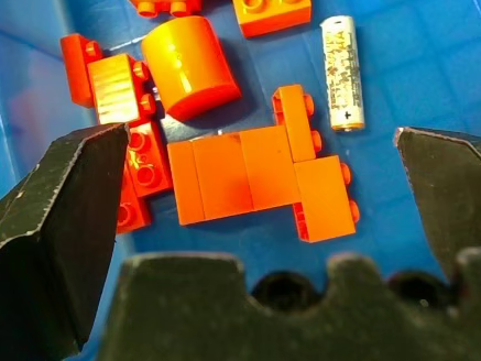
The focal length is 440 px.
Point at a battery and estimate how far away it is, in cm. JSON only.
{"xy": [345, 94], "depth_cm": 15.7}
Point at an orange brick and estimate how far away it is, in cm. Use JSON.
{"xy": [276, 4], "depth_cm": 16.3}
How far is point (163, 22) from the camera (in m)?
0.183
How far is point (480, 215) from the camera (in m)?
0.073
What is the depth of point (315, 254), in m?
0.162
